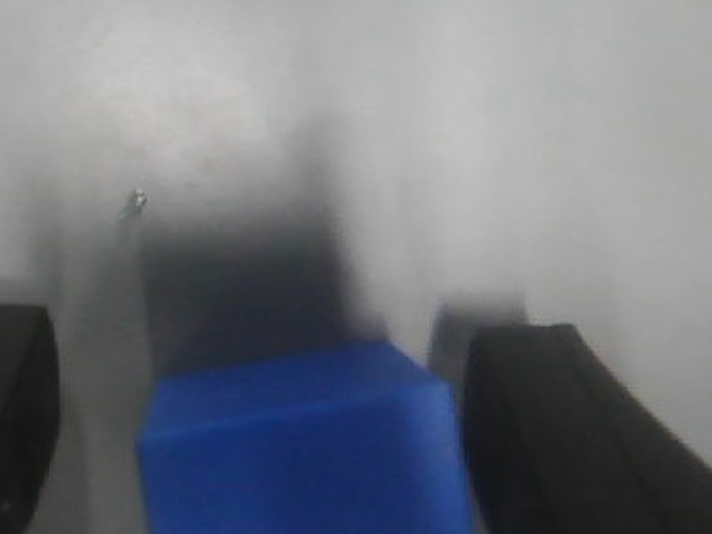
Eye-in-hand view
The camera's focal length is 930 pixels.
What's the range from the camera to the spot at (x=380, y=163)? (Unit: cm) Number only.
14.5
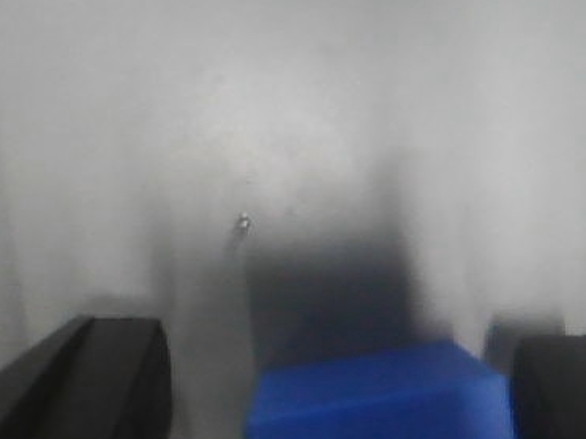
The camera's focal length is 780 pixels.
What's the range from the camera to the spot at (x=542, y=147)? (Unit: cm) Number only.
14.3
